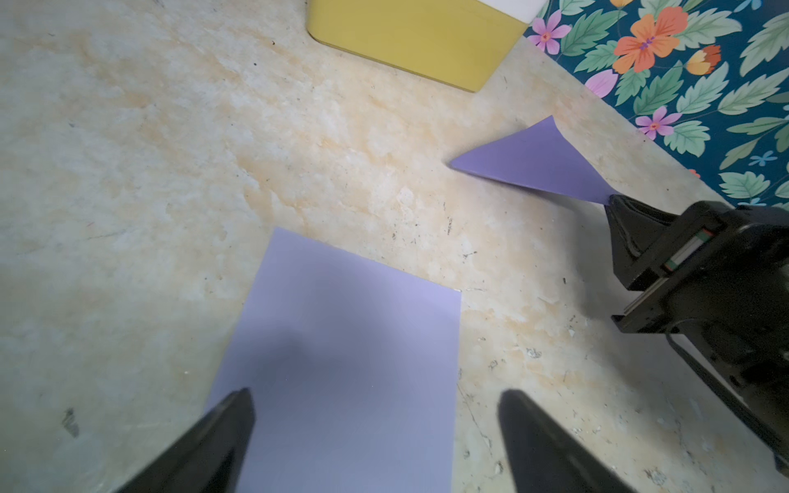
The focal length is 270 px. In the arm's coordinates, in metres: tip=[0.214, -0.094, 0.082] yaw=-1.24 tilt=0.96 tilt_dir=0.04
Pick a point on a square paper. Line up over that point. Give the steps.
Square paper: pixel (341, 362)
Spot straight below the gripper: (330, 395)
Offset right in the image: about 0.005 m
Offset up in the image: about 0.017 m
Image right, in the arm's axes = (cos(yaw), sin(yaw)) = (cos(-1.24), sin(-1.24)) = (0.325, -0.946)
Image up, in the arm's axes = (-sin(yaw), cos(yaw)) = (0.946, 0.325)
Move = offset right * image right + offset up * image up = 0.005 * (0.325, -0.946) + 0.017 * (0.946, 0.325) = (0.018, 0.001) m
New position = tip + move = (0.214, -0.094) + (0.018, 0.001) = (0.232, -0.093) m
Distance to move = sqrt(0.018^2 + 0.001^2) = 0.018 m
Already lined up (within 0.02 m)? 0.018 < 0.02, so yes
